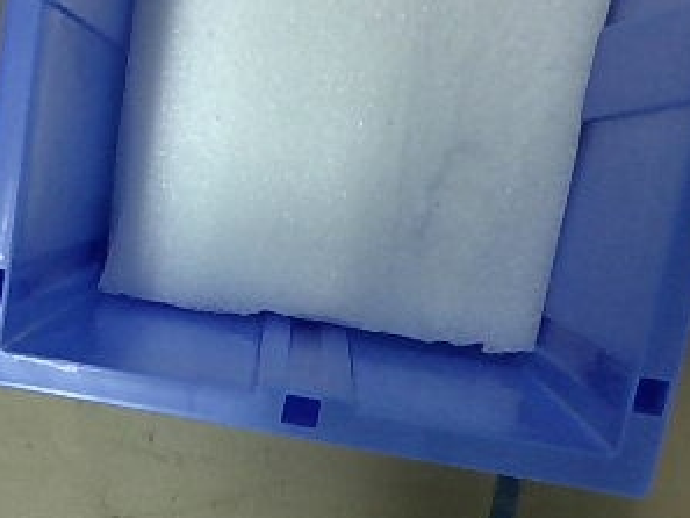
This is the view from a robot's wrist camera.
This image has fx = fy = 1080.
the surface at column 547, row 300 depth value	41.5 cm
the surface at column 110, row 249 depth value	40.6 cm
the surface at column 324, row 414 depth value	30.8 cm
the surface at column 372, row 138 depth value	40.6 cm
the surface at column 8, row 507 depth value	44.5 cm
